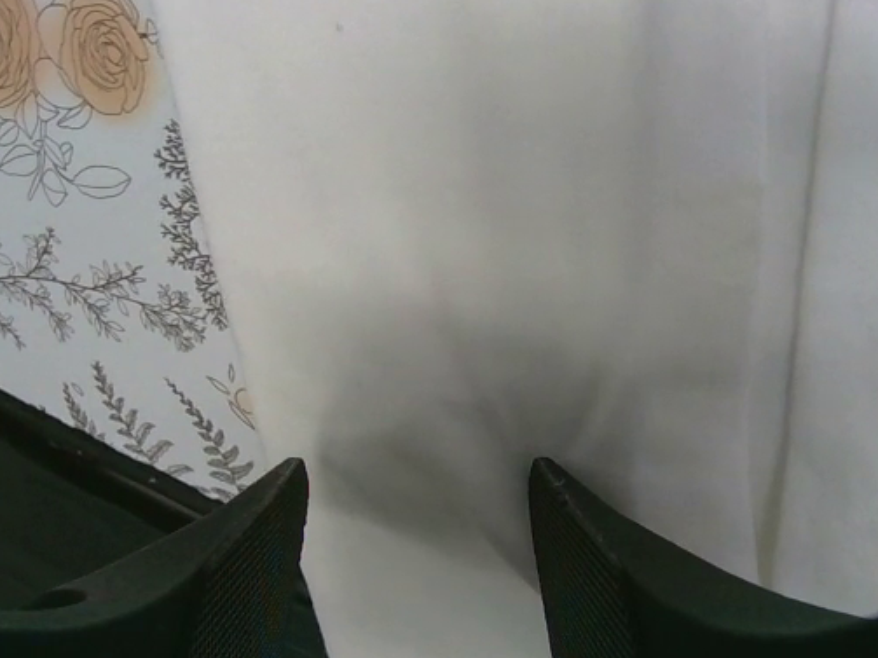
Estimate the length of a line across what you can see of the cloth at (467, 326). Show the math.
Actual size ≈ 12.5 cm
Edge pixels: (248, 373), (817, 252)
Size in pixels = √((817 − 248)² + (373 − 252)²) = 582 px
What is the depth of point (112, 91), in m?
0.163
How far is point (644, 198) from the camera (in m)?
0.120
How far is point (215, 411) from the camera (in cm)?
19.0
